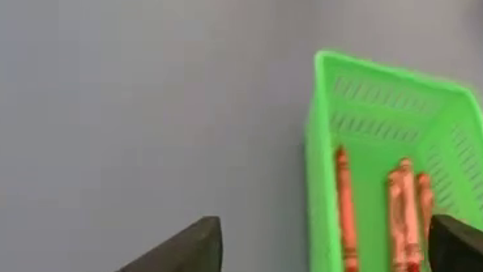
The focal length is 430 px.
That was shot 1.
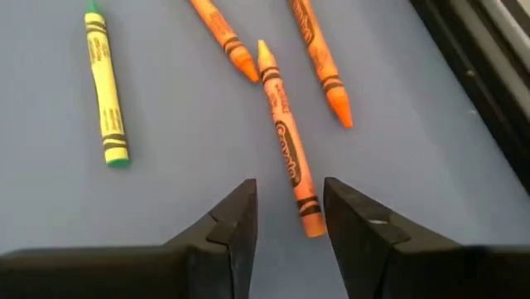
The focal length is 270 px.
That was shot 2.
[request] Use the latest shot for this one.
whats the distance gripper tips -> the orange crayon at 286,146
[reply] 2.0 centimetres
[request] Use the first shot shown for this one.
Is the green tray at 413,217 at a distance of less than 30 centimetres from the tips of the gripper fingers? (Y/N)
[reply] Y
